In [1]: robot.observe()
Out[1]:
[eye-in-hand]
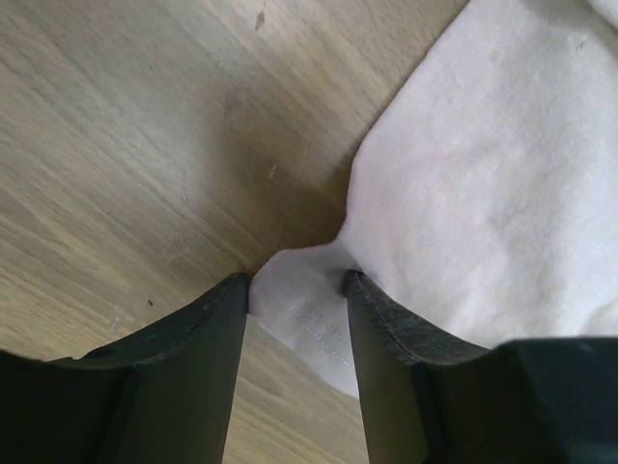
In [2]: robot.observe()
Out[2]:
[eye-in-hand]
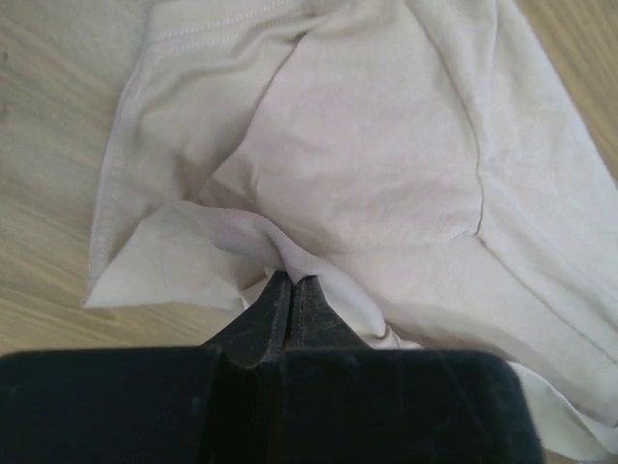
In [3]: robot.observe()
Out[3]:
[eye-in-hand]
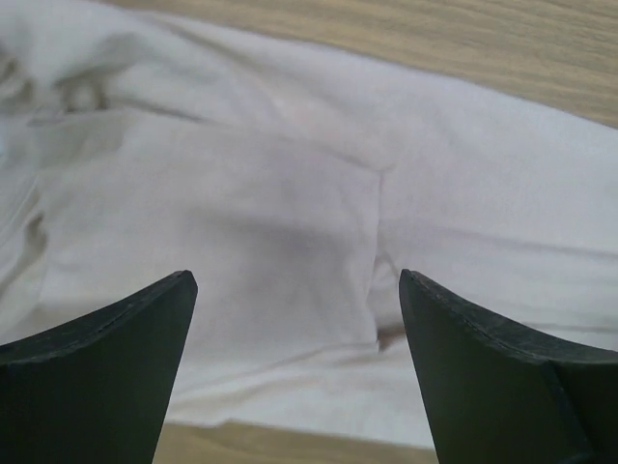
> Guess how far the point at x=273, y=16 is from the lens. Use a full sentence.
The z-distance from the camera to the point at x=273, y=16 is 7.9 inches.
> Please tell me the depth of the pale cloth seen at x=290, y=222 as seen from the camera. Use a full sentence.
The pale cloth seen at x=290, y=222 lies at roughly 8.7 inches from the camera.
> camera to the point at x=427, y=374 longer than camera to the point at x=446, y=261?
no
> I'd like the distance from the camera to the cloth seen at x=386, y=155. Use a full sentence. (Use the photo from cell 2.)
The camera depth at the cloth seen at x=386, y=155 is 10.2 inches.
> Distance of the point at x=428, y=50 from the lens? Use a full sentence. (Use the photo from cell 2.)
The point at x=428, y=50 lies at roughly 9.5 inches from the camera.
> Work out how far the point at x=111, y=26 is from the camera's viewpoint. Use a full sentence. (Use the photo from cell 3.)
Along the camera's viewing axis, the point at x=111, y=26 is 7.7 inches out.
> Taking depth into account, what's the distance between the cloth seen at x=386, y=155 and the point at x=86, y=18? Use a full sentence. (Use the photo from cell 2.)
The vector from the cloth seen at x=386, y=155 to the point at x=86, y=18 has a length of 7.3 inches.
